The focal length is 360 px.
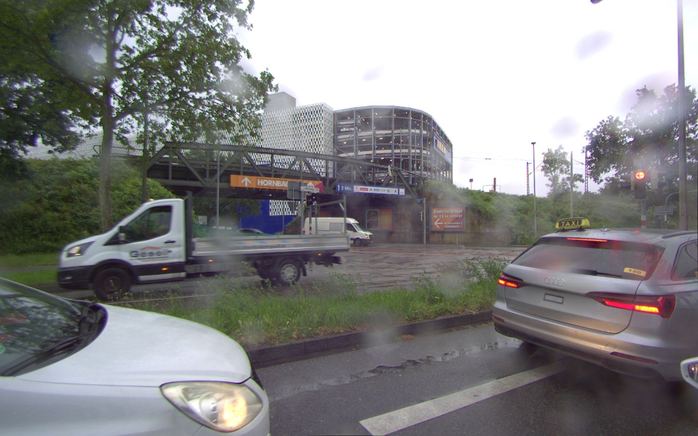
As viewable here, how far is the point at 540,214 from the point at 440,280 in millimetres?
45165

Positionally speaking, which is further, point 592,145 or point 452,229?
point 592,145

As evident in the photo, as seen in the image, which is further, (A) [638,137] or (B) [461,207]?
(A) [638,137]

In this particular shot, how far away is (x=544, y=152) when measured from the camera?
46.9m

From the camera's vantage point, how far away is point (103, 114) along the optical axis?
444 inches

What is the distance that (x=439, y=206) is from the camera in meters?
40.5

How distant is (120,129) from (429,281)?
13372 mm

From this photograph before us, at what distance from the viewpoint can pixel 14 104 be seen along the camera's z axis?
15709 mm

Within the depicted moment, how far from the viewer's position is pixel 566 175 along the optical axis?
45181 mm

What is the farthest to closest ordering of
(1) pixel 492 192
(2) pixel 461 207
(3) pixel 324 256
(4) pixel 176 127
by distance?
1. (1) pixel 492 192
2. (2) pixel 461 207
3. (4) pixel 176 127
4. (3) pixel 324 256

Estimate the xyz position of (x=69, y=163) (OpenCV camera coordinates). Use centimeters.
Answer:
(-1955, -380, 2483)

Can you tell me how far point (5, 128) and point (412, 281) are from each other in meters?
17.3

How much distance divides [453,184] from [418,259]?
1062 inches

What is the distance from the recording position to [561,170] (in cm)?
4637

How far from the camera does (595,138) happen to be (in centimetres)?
5474

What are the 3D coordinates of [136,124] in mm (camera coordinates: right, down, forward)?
(-8710, -3762, 14504)

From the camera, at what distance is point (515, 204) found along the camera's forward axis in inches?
1788

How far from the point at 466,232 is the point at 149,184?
3067 centimetres

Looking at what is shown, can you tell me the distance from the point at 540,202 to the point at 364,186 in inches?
1085

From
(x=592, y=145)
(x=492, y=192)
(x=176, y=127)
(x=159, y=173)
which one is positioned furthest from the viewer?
(x=592, y=145)

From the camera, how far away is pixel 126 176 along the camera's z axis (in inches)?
1025

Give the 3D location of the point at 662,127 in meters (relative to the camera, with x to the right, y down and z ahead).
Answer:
(41.30, -11.84, 47.47)

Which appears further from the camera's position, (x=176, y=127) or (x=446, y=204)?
(x=446, y=204)
